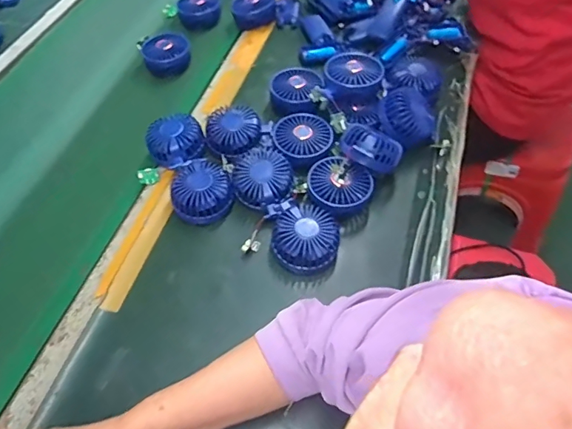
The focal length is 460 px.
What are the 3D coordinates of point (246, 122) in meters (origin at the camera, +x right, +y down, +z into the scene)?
(-0.061, -0.139, 0.687)

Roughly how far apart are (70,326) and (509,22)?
0.830 meters

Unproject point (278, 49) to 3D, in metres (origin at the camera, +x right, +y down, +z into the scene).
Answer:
(-0.015, -0.307, 0.855)

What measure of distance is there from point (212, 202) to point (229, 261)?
0.271 ft

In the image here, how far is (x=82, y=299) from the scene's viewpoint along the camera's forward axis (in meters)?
0.561

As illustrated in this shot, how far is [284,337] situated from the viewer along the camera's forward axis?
1.492ft

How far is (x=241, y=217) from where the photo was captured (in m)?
0.638

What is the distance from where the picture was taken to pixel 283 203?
621mm

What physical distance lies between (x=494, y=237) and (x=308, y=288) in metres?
1.242

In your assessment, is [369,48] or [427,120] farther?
[369,48]

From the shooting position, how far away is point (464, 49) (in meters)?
0.842

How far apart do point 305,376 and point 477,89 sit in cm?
71.2

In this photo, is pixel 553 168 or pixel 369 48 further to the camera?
pixel 553 168

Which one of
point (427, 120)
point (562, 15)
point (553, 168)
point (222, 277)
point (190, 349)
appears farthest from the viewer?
point (553, 168)

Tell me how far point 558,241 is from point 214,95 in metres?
1.061

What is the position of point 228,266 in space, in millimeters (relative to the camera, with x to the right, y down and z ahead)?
(-77, 69, 603)

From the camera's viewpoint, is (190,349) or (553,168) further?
(553,168)

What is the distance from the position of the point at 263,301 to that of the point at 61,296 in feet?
0.930

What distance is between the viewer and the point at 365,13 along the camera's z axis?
0.844m

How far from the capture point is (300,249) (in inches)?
22.47

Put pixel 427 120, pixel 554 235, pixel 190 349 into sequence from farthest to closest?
1. pixel 554 235
2. pixel 427 120
3. pixel 190 349

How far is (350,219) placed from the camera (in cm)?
64.6

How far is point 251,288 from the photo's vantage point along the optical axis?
1.919ft
